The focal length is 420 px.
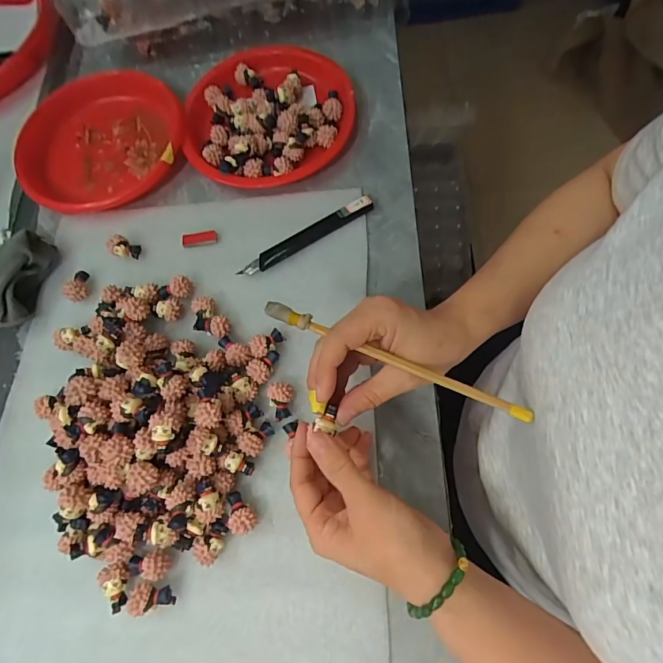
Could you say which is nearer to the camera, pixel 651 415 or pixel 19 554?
pixel 651 415

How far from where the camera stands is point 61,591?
31.9 cm

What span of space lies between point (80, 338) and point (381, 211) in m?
0.297

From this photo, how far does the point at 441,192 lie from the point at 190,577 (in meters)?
0.974

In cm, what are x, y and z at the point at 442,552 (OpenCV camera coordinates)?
(6.6, 13.1, 25.1)

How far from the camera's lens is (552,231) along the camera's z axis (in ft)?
1.058

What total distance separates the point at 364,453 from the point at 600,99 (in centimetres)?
154.7

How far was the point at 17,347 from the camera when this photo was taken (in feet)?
1.305

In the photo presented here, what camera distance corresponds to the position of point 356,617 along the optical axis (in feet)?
0.964

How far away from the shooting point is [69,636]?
12.11 inches

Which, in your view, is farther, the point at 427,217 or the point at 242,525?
the point at 427,217

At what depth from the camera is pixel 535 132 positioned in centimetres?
128.1

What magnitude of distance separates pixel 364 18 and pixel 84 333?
466mm

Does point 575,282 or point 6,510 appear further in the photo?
point 6,510

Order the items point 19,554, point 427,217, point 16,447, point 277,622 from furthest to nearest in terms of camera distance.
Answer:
point 427,217, point 16,447, point 19,554, point 277,622

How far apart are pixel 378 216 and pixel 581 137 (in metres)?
1.311

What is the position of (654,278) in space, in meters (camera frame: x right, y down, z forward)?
(0.148, -0.024, 0.194)

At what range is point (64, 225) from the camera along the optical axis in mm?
432

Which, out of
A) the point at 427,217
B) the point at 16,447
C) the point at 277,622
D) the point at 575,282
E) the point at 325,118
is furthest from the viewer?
the point at 427,217

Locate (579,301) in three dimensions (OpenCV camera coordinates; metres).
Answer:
(0.135, -0.016, 0.230)

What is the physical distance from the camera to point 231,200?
424 millimetres

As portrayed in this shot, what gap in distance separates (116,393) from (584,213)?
37.6 centimetres

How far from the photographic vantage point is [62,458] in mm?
305
